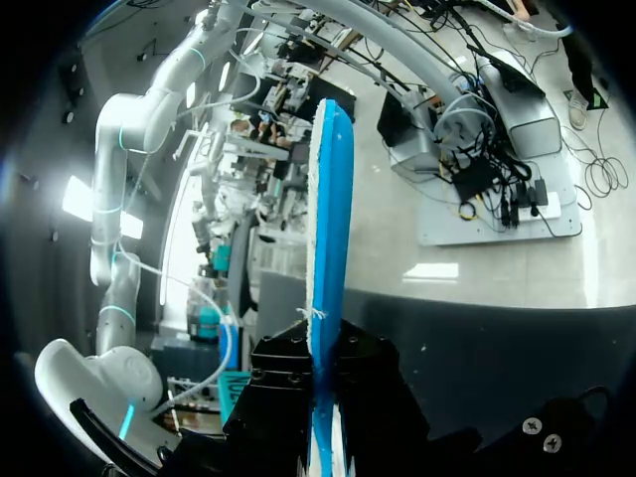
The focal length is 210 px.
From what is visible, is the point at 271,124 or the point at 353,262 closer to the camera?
the point at 353,262

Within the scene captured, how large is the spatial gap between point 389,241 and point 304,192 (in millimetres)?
1457

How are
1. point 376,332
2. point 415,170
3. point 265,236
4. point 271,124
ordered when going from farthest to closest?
point 271,124, point 265,236, point 415,170, point 376,332

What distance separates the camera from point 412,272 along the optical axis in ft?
3.33

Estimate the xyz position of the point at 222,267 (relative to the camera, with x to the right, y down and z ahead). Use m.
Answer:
(-1.403, 0.322, 2.650)

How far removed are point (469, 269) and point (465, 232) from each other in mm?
162

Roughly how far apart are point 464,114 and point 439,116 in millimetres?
301

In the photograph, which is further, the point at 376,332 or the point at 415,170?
the point at 415,170

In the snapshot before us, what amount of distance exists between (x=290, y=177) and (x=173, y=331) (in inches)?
193.89

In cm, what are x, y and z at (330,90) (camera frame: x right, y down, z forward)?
(6.4, -153.0, 169.1)

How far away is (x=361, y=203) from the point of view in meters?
1.52

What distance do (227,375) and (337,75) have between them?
12.011 ft

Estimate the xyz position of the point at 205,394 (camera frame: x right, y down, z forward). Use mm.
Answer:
(-2338, 2944, 2854)

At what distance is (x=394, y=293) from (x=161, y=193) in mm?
5605

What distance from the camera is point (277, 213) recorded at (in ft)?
10.60

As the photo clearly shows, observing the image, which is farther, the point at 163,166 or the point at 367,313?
the point at 163,166

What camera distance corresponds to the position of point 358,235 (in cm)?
149.0

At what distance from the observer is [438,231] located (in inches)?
33.46

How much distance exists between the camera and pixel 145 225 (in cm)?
360.0

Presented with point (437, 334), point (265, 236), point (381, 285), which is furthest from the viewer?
point (265, 236)

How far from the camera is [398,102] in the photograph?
2.534ft

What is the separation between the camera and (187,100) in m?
2.67

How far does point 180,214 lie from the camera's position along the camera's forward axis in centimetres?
433.4
